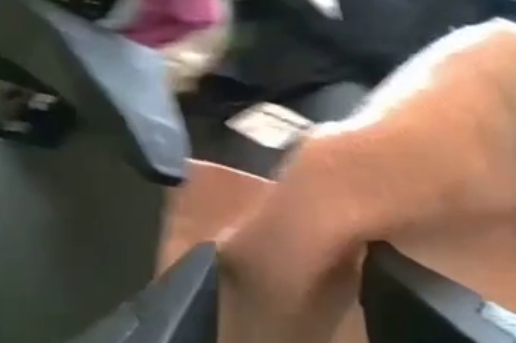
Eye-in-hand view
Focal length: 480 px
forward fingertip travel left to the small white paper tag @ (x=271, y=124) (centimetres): 23.8
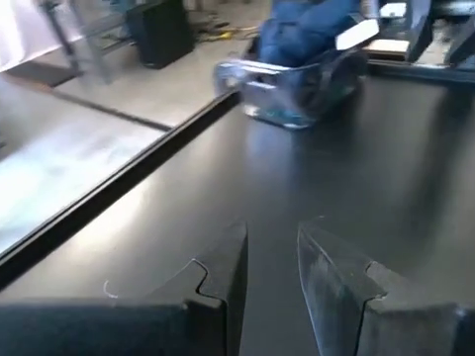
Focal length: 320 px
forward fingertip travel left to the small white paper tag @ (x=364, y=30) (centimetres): 40.8
